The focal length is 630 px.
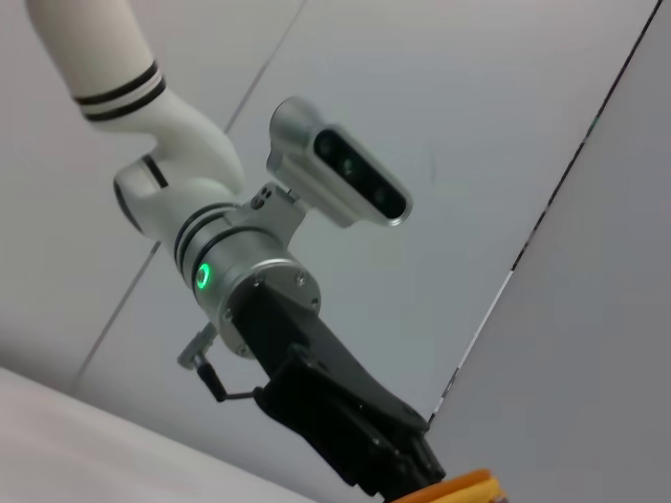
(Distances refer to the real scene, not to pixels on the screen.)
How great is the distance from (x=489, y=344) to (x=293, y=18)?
0.509 m

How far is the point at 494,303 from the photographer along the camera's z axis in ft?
3.052

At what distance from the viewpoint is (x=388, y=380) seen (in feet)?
2.929

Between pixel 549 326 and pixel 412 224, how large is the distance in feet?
0.731

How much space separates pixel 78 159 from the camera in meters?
0.718

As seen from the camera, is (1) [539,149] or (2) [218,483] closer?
(2) [218,483]

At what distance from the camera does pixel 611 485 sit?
671mm

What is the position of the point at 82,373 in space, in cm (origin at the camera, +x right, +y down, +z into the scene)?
(-30.8, 14.3, 75.9)

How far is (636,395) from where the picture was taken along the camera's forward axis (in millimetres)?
692

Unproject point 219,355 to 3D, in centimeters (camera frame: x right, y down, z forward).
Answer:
(-15.8, 13.2, 81.6)

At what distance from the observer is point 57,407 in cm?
69.1

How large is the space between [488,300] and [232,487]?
434 mm

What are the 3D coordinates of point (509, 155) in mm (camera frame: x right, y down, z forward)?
(234, -137, 898)

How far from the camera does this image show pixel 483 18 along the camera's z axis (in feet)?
2.812

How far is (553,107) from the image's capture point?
2.975ft

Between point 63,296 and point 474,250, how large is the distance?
53.8cm

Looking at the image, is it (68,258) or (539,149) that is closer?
(68,258)

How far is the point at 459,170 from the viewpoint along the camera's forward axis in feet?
2.881

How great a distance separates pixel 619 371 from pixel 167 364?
0.534m

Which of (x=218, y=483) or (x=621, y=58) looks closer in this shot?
(x=218, y=483)

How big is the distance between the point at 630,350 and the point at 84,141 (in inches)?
25.87
